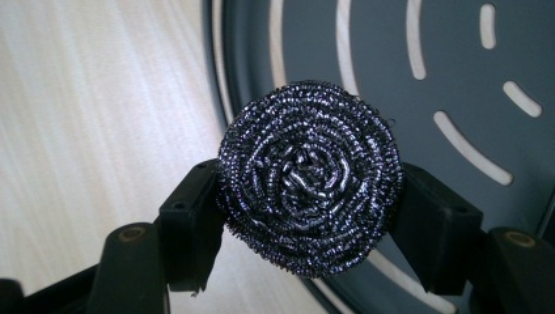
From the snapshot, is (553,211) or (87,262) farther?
(87,262)

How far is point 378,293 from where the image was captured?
0.541ft

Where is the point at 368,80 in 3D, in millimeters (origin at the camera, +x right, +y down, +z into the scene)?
(54, -45, 165)

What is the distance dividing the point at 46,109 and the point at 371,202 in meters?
0.22

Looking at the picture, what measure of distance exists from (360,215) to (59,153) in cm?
20.5

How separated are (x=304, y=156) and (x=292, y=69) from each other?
112 millimetres

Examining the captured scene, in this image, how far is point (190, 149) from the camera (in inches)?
7.03

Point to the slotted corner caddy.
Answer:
[418, 59]

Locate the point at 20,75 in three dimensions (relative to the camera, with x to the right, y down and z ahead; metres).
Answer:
(-0.173, -0.056, 0.191)

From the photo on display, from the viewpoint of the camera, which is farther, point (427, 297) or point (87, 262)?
point (87, 262)

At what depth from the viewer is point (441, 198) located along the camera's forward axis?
0.222ft

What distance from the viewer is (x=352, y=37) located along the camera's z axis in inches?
6.51

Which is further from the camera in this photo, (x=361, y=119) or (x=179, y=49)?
(x=179, y=49)

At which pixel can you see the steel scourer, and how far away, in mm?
[309,173], 69 mm

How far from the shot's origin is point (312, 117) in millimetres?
71

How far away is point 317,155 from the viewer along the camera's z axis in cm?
7.0

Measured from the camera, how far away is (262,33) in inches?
6.70

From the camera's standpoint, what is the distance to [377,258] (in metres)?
0.17

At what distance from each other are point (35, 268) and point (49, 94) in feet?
0.39
